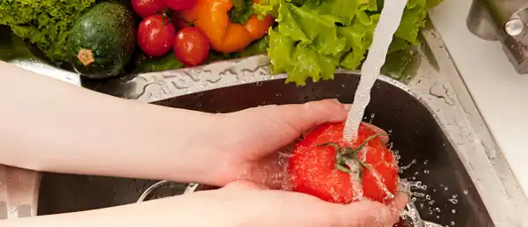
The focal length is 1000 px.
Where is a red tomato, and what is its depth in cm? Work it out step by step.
Pixel: (334, 169)
Endpoints: (289, 157), (397, 175)
Apparent span = sqrt((397 - 289)^2 + (175 - 157)^2) = 109 px
Physical span ≈ 8.3 cm
Depth = focal length * physical span / apparent span = 1000 * 8.3 / 109 = 76.1 cm
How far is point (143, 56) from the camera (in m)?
0.92
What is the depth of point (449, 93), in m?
0.86
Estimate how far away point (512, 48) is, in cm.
82.4
